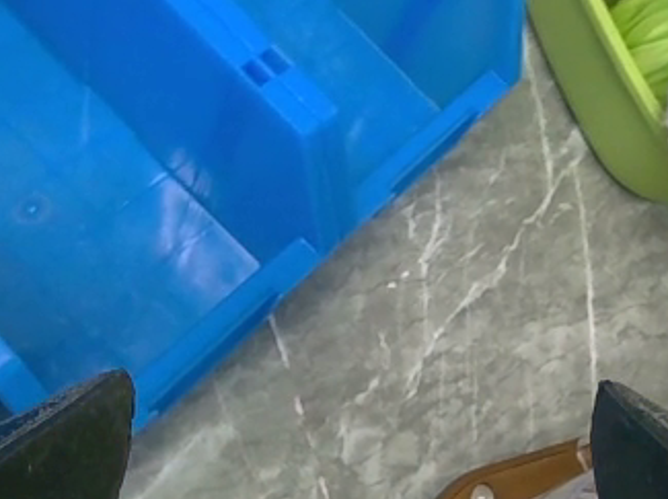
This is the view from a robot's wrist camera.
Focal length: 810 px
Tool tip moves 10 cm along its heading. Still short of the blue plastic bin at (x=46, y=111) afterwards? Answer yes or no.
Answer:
Yes.
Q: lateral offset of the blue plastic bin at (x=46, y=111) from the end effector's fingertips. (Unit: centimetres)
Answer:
16.6 cm to the left.
